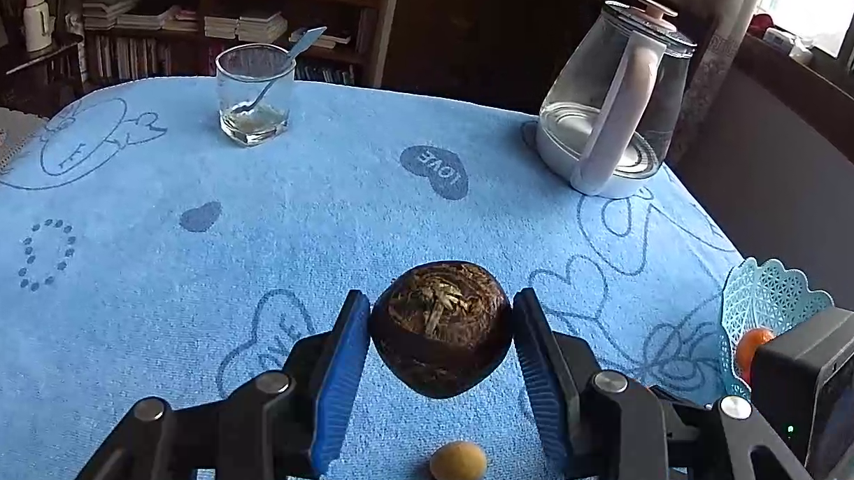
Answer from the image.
Grasp planning: width of the dark brown round fruit at (x=439, y=329) in cm? about 4.0 centimetres
Compare the depth of the small yellow fruit at (x=459, y=462) and the spoon; which is closer to the camera? the small yellow fruit
Guess how far the dark brown round fruit at (x=439, y=329) is from the lens. (in cm) about 11.0 centimetres
